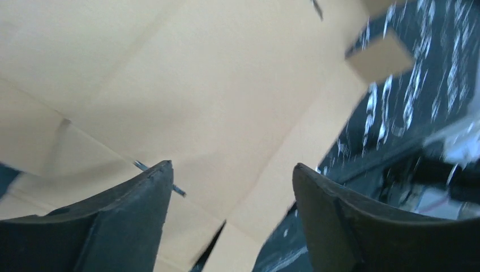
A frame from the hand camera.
left/right shift for the box at (214,85) (cm; use signs: + is right): -2
fingertips to the box at (214,85) along approach axis (cm): 11
